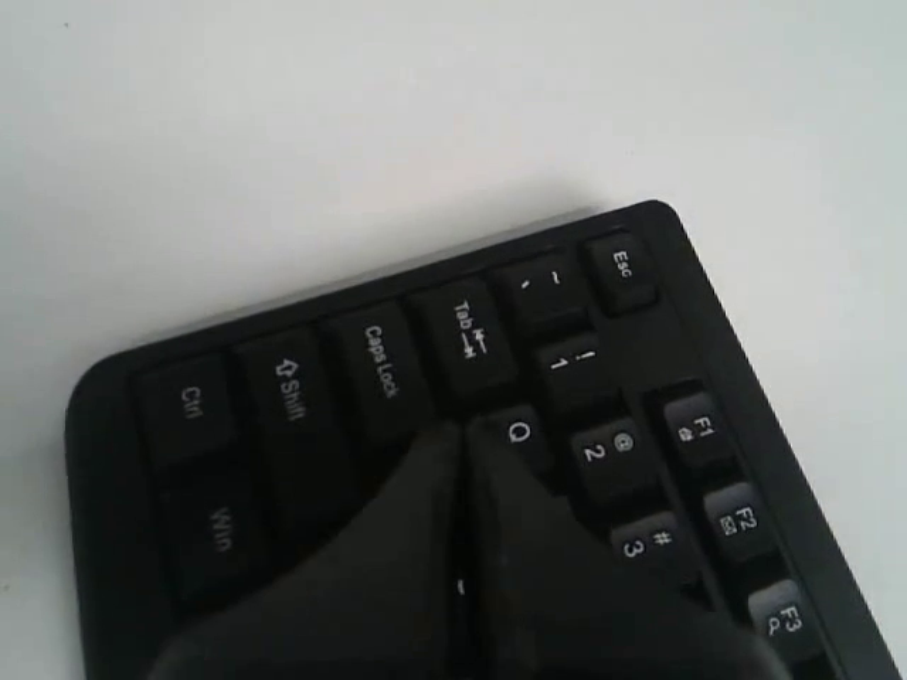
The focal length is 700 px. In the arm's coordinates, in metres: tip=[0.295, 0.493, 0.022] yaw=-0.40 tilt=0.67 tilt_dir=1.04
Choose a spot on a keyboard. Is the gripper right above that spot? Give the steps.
Keyboard: pixel (228, 445)
Going straight down, the gripper lands at: (439, 513)
Offset right in the image ≈ -0.043 m
Offset up in the image ≈ 0.012 m
Image right, in the arm's axes = (cos(yaw), sin(yaw)) = (cos(-0.40), sin(-0.40)) = (0.921, -0.389)
Image up, in the arm's axes = (-sin(yaw), cos(yaw)) = (0.389, 0.921)
Move = offset right × image right + offset up × image up = -0.043 × (0.921, -0.389) + 0.012 × (0.389, 0.921) = (-0.035, 0.028) m
Target = tip + move = (0.295, 0.493) + (-0.035, 0.028) = (0.260, 0.521) m
Distance to move = √((-0.035)² + 0.028²) = 0.045 m
Lined up (within 0.02 m)? 0.045 ≥ 0.02, so no
